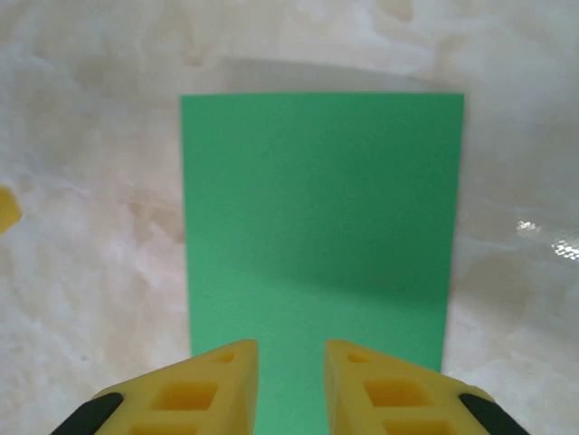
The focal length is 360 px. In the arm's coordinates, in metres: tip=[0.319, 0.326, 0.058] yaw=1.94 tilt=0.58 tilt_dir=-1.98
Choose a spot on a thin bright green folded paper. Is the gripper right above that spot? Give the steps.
Thin bright green folded paper: pixel (317, 236)
Spot straight below the gripper: (340, 310)
Error right in the picture ≈ -0.008 m
Error up in the picture ≈ 0.028 m
Picture right, in the arm's axes = (cos(yaw), sin(yaw)) = (cos(1.94), sin(1.94)) = (-0.361, 0.933)
Picture up, in the arm's axes = (-sin(yaw), cos(yaw)) = (-0.933, -0.361)
Move = error right × picture right + error up × picture up = -0.008 × (-0.361, 0.933) + 0.028 × (-0.933, -0.361) = (-0.023, -0.018) m
New position = tip + move = (0.319, 0.326) + (-0.023, -0.018) = (0.296, 0.308) m
Length of the move = √((-0.023)² + (-0.018)²) = 0.029 m
Lined up (within 0.02 m)? 0.029 ≥ 0.02, so no
